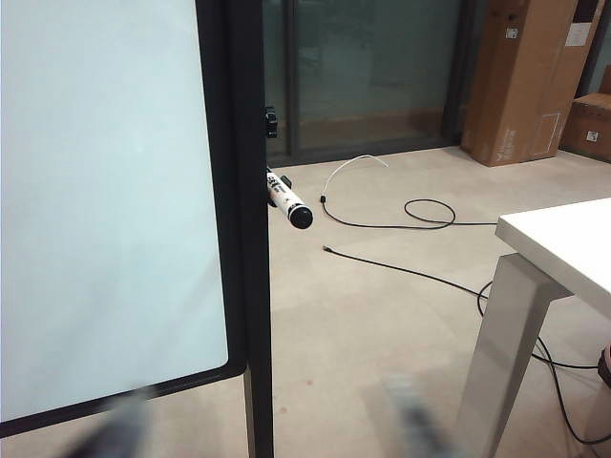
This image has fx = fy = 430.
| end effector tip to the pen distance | 19.9 centimeters |
